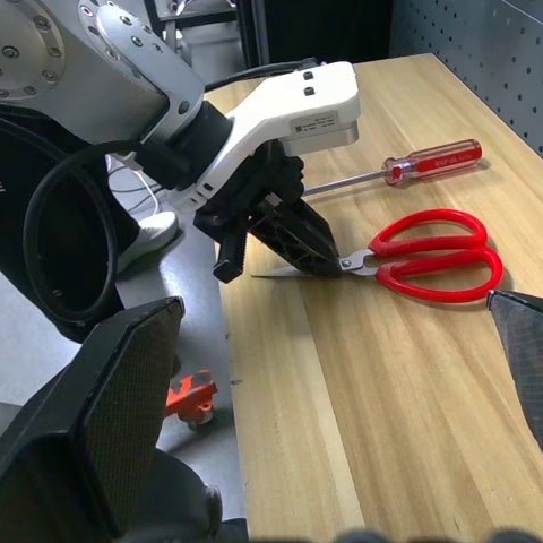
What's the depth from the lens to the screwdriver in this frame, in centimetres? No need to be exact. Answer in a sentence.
Its depth is about 36 cm.
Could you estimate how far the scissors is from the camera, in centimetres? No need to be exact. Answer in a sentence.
It's 29 cm away.
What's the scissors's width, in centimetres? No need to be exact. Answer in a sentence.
It measures about 10 cm.
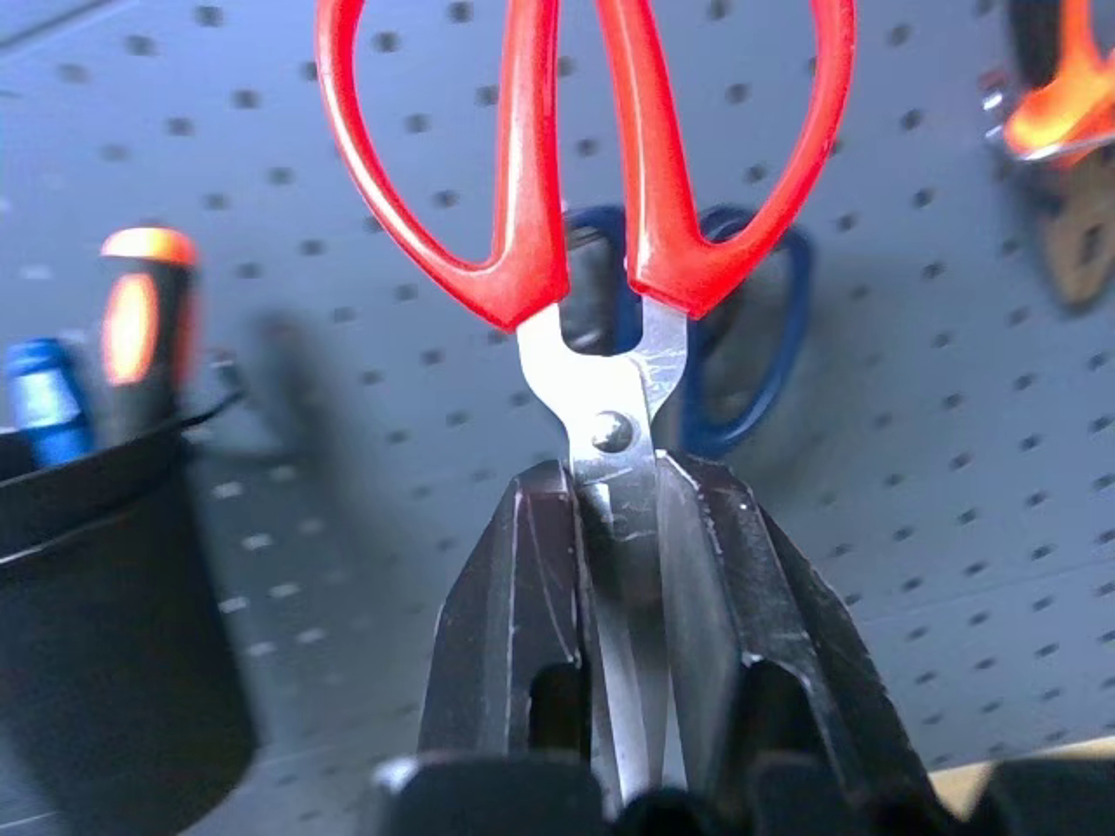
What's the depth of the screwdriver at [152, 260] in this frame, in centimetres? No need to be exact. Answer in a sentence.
Its depth is about 19 cm.
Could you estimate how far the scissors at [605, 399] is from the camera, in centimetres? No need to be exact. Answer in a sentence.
It's 10 cm away.
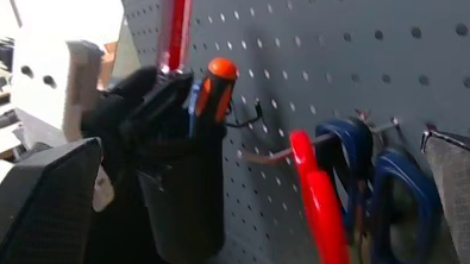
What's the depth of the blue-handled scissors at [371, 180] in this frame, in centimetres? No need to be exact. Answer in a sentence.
Its depth is about 24 cm.
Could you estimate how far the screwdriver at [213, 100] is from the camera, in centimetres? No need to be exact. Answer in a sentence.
It's 34 cm away.
